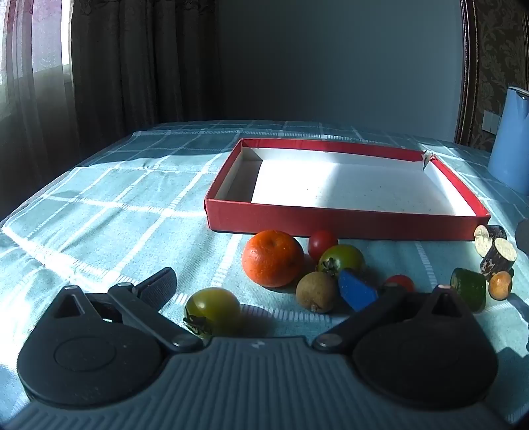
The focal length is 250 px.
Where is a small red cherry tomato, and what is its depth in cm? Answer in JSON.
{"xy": [322, 239], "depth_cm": 19.0}
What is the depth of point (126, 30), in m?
0.615
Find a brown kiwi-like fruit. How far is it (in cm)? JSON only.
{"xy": [316, 291], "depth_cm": 14.6}
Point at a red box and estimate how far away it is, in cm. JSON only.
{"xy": [298, 187], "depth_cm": 30.3}
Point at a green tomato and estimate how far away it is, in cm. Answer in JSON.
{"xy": [340, 257], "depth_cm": 16.2}
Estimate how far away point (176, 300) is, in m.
0.162
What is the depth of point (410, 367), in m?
0.039
